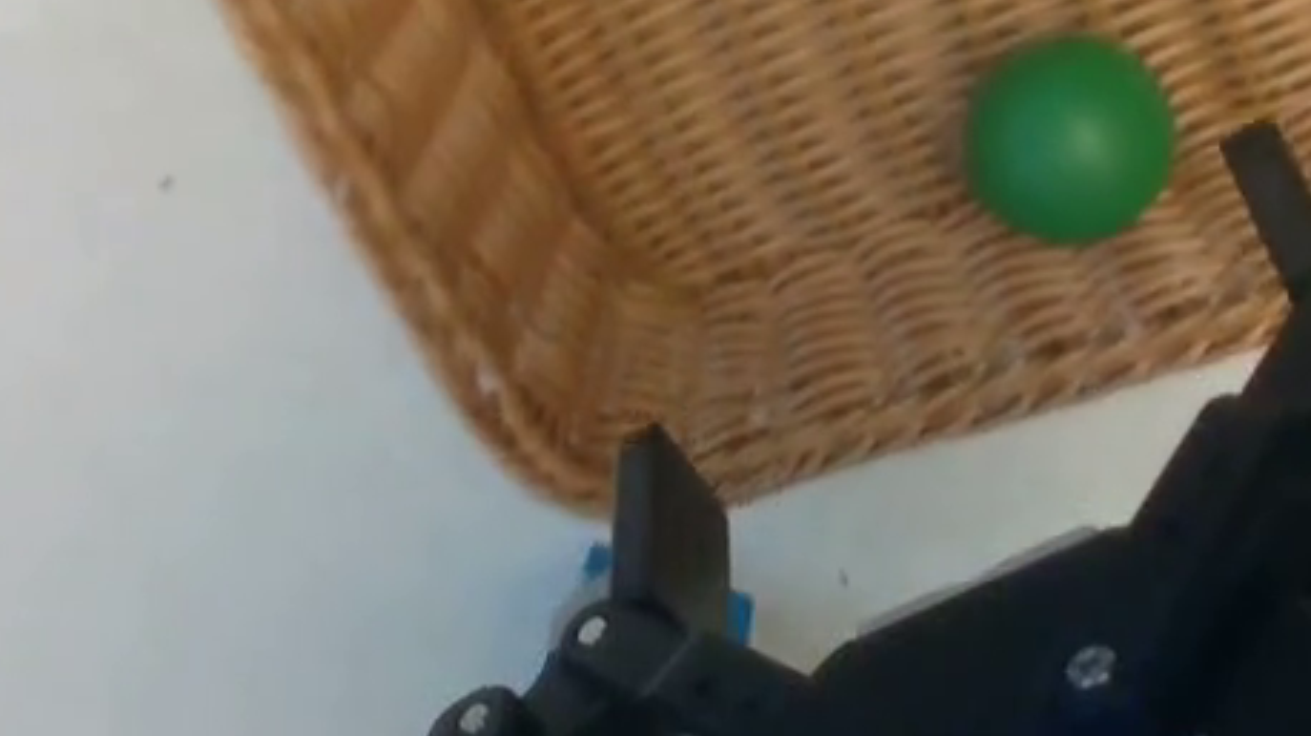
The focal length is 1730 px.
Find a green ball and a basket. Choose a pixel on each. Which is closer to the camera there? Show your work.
Green ball: pixel (1071, 127), depth ≈ 35.2 cm
Basket: pixel (619, 98), depth ≈ 39.3 cm
Comparison: 35.2 < 39.3
Answer: green ball
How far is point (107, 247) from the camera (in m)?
0.447
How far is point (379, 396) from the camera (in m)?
0.466
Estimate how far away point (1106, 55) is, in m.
0.354
